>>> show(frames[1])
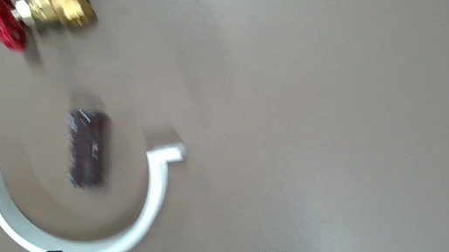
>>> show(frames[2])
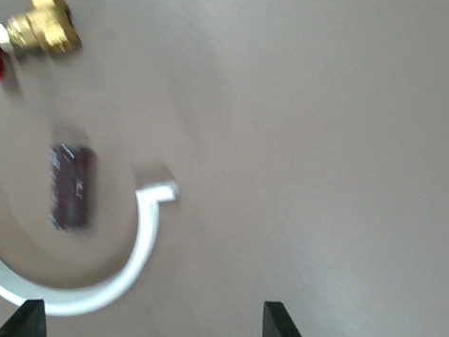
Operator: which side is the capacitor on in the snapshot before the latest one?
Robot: left
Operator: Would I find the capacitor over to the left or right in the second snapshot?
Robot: left
